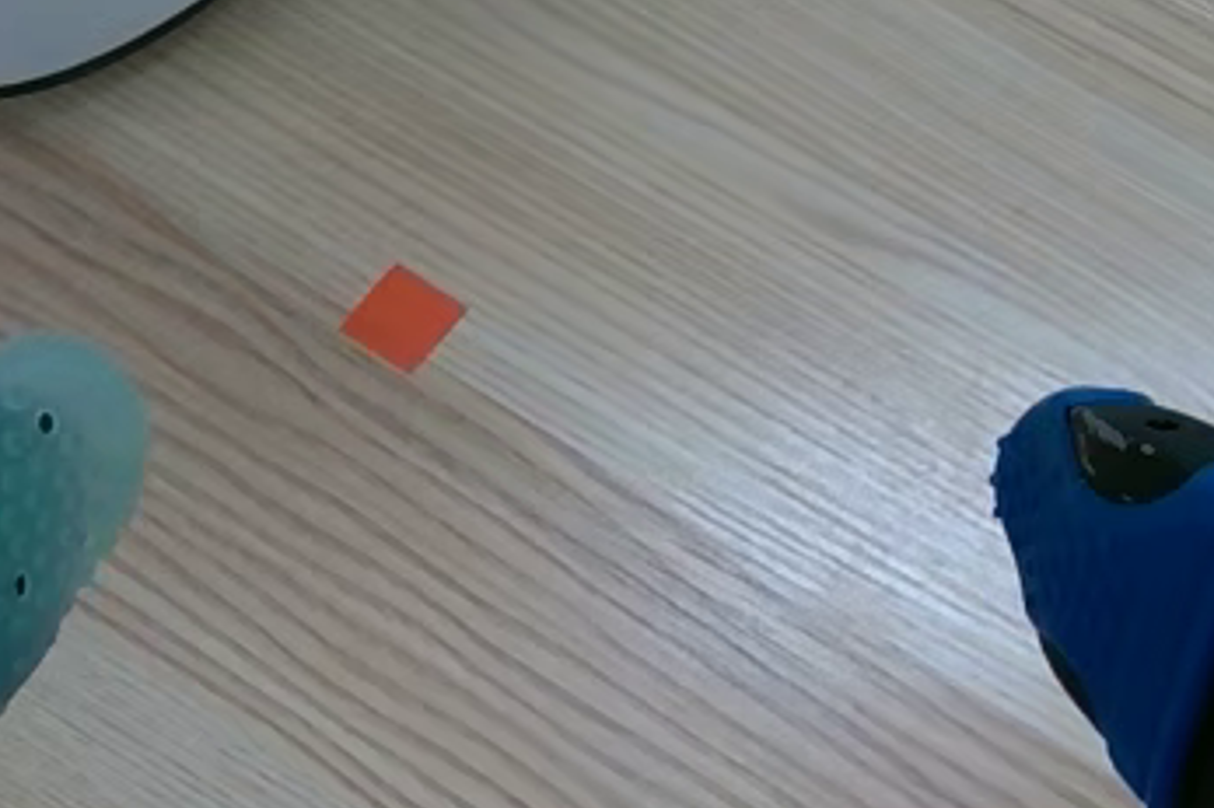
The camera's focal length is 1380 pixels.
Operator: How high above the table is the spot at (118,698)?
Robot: About 0.0 centimetres
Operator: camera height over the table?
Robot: About 26.8 centimetres
